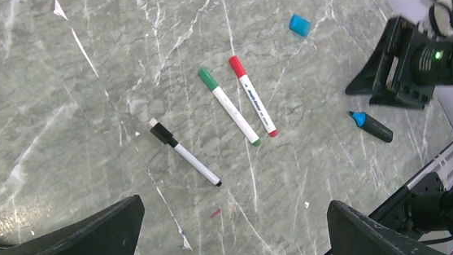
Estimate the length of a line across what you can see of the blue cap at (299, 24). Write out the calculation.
Actual size: about 3.4 cm
Edges: (290, 20), (309, 30)
Size in the image = sqrt((309 - 290)^2 + (30 - 20)^2) = 21 px
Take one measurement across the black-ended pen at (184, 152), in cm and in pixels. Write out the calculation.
Actual size: about 11.2 cm
Edges: (149, 122), (220, 184)
Size in the image = sqrt((220 - 149)^2 + (184 - 122)^2) = 94 px
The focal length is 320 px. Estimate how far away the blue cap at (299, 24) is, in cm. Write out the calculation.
Distance from the camera = focal length * actual size / size in the image = 320 * 3.4 / 21 = 51.8 cm
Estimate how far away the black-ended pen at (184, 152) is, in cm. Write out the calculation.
Distance from the camera = focal length * actual size / size in the image = 320 * 11.2 / 94 = 38.1 cm
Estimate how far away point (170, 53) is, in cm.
40.4
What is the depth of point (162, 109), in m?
0.384
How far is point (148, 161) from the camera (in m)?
0.364
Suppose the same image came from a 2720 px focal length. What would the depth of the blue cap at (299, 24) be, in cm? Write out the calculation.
Distance from the camera = focal length * actual size / size in the image = 2720 * 3.4 / 21 = 440.4 cm
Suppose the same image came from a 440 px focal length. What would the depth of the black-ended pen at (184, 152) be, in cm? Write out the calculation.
Distance from the camera = focal length * actual size / size in the image = 440 * 11.2 / 94 = 52.4 cm
